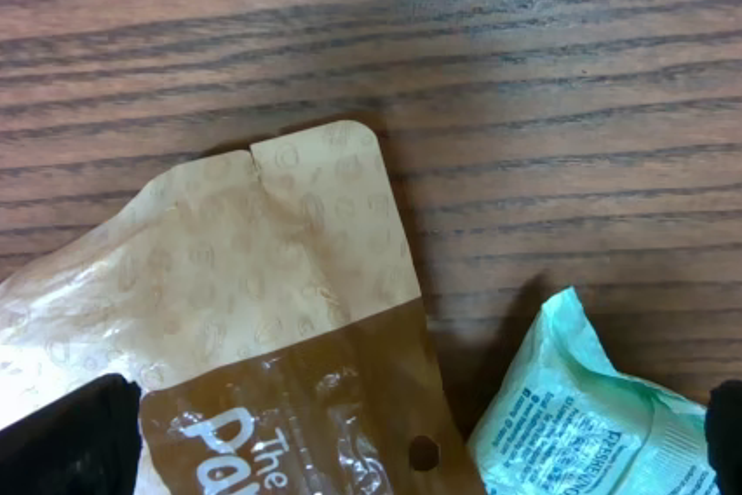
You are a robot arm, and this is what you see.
fingertip-to-teal packet displacement:
Right: 3 cm, then down: 3 cm, then forward: 2 cm.
sideways offset of the brown snack pouch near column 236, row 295 from fingertips:
Left: 4 cm.
the brown snack pouch distance from viewpoint:
12 cm.
